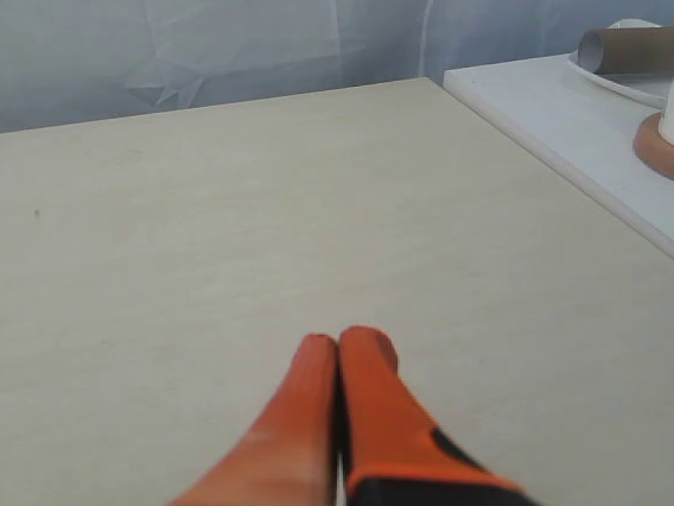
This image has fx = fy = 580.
estimated depth of the spot at <493, 5> (mm): 723
camera-to-spot at <665, 379> distance (mm): 339
the spot at <597, 132> z-depth (mm): 543
more remote of the spot at <459, 12> and the spot at <534, 365>: spot at <459, 12>
the spot at <512, 437> camera depth (mm): 311
the spot at <175, 93> depth (mm): 689
